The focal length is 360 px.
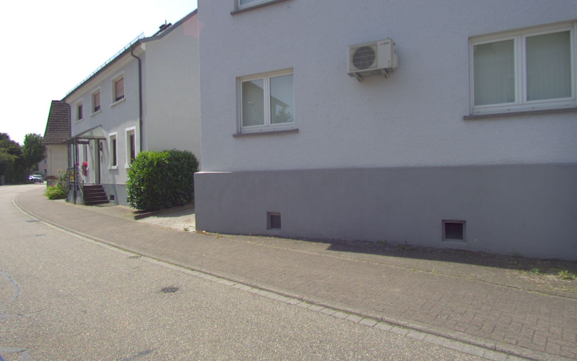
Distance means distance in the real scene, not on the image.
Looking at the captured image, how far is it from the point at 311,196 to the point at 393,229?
1679mm

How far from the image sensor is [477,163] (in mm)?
6185

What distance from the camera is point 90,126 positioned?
733 inches

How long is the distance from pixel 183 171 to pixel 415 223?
29.6 feet

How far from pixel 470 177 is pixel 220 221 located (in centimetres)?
520

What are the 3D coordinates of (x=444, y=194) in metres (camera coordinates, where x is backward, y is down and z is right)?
(-6.36, 0.23, 2.67)

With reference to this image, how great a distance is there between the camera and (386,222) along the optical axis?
6.77 meters

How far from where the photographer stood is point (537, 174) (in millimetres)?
5781

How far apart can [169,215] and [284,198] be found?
5.49 m

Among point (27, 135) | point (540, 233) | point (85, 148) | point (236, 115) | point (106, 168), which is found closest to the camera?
point (540, 233)

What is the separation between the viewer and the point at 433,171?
6405 mm

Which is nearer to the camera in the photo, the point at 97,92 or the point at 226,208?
the point at 226,208

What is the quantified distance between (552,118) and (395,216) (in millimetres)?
2810

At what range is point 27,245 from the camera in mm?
7621

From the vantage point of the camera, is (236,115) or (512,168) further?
(236,115)

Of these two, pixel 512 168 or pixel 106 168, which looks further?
pixel 106 168

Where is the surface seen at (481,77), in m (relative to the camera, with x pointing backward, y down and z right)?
(-6.50, -1.77, 3.39)

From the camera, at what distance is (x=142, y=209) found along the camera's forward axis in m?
12.3

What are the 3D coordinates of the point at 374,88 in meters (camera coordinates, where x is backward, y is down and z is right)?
(-6.91, -1.70, 1.62)

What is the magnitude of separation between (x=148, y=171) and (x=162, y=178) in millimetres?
513

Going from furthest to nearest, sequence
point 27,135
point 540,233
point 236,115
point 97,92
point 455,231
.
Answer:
point 27,135
point 97,92
point 236,115
point 455,231
point 540,233

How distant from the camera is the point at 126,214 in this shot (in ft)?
39.7

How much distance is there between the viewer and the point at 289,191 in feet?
24.9
